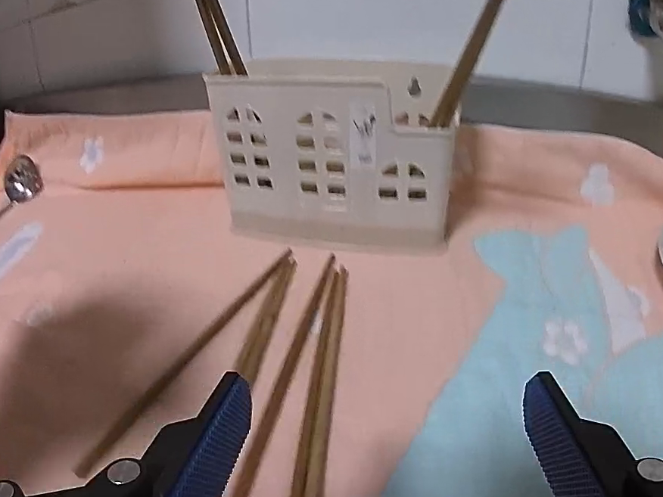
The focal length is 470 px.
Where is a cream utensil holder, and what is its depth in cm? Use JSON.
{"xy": [328, 153], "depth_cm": 33.4}
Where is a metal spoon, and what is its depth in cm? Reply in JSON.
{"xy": [21, 184], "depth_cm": 45.8}
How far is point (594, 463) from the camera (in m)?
0.075
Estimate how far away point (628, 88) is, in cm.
39.1
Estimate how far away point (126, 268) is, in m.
0.356
